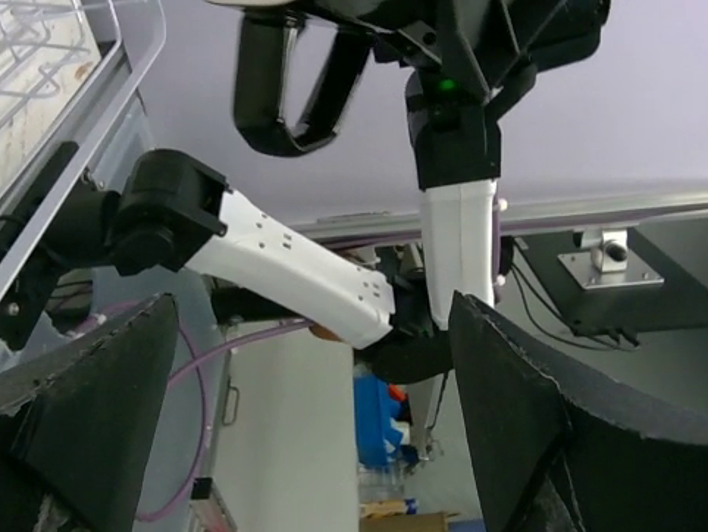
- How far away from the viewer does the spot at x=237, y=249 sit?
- 44.3cm
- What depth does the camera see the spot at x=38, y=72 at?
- 48.5cm
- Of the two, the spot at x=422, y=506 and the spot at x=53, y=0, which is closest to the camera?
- the spot at x=53, y=0
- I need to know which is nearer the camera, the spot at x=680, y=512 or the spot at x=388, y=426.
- the spot at x=680, y=512
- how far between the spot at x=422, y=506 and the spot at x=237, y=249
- 271.6cm
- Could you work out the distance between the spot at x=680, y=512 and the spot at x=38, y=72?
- 56.1cm
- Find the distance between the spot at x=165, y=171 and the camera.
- 43.2cm
